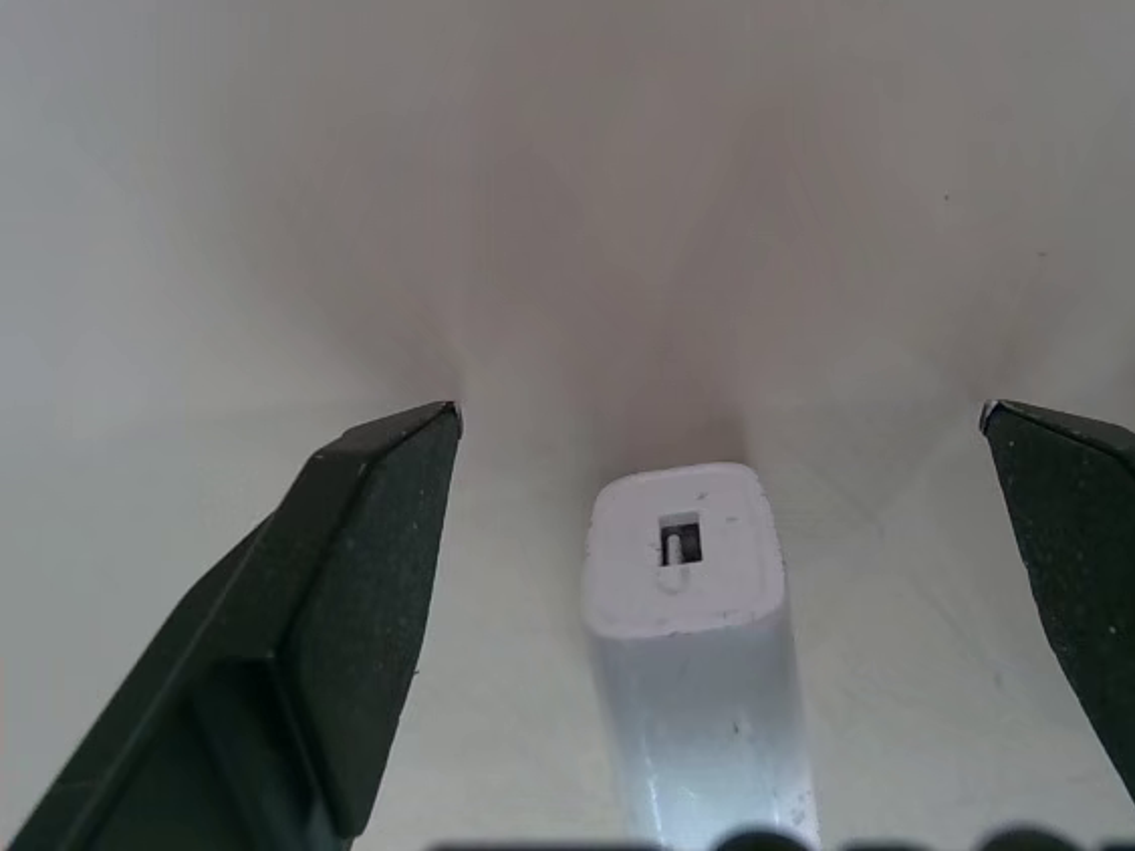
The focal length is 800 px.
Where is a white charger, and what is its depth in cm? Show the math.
Position in the image: (682, 573)
Edge pixels: (598, 677), (793, 650)
Apparent size = √((793 - 598)² + (677 - 650)²) = 197 px
Real size ≈ 2.3 cm
Depth = focal length × real size / apparent size = 800 × 2.3 / 197 = 9.3 cm
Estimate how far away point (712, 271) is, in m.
0.102
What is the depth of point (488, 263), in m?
0.102
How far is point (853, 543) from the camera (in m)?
0.114
